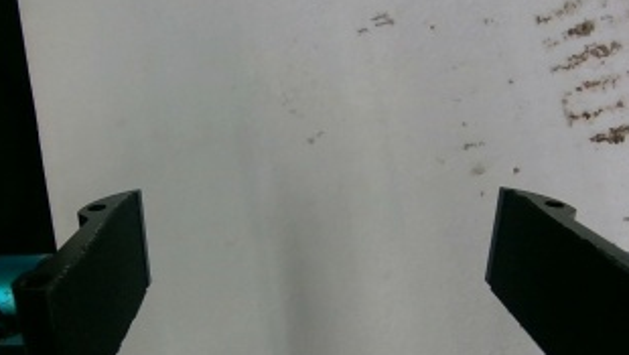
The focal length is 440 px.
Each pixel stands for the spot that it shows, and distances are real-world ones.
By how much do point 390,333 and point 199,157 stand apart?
0.357 feet

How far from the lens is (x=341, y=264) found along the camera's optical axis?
184 mm

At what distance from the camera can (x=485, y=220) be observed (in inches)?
7.31

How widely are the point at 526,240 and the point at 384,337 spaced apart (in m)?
0.10

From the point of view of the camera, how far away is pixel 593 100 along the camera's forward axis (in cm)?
19.1

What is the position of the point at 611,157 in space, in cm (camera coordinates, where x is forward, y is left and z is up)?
(18.8, -11.8, 0.8)

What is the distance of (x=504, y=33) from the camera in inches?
7.65

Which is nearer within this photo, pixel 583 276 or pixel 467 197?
pixel 583 276

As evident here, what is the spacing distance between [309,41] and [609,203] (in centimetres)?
13.8

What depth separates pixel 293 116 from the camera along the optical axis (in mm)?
191

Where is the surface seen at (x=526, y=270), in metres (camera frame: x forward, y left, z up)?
(0.093, -0.042, -0.019)

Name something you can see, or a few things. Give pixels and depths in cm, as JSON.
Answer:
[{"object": "white sheet", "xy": [329, 126], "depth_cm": 19.1}]

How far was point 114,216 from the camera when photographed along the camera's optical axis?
0.09 m

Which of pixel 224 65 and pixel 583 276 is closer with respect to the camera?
pixel 583 276

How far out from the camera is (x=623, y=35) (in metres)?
0.19

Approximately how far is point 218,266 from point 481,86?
13.4 centimetres

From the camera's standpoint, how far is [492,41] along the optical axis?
19.4cm
